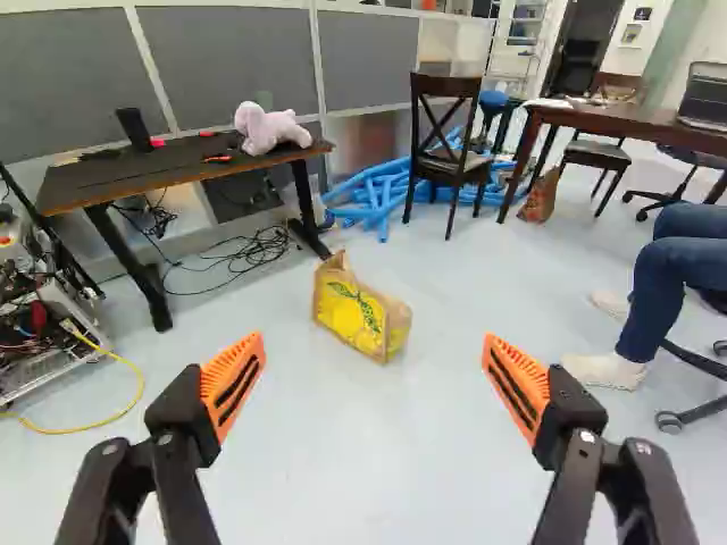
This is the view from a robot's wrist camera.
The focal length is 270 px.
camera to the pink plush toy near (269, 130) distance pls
That's 1.152 meters.
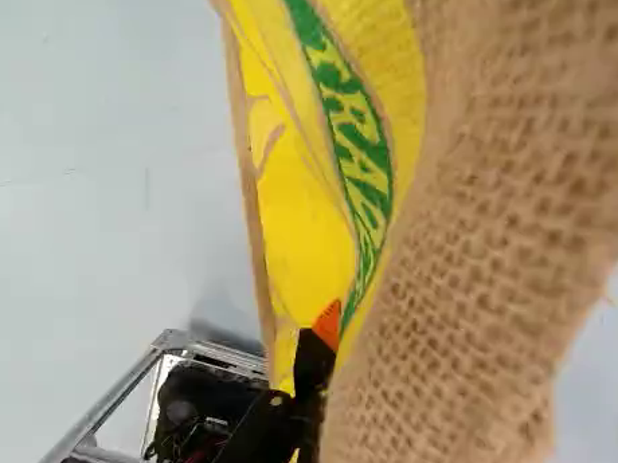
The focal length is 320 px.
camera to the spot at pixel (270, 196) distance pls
That's 0.242 meters.
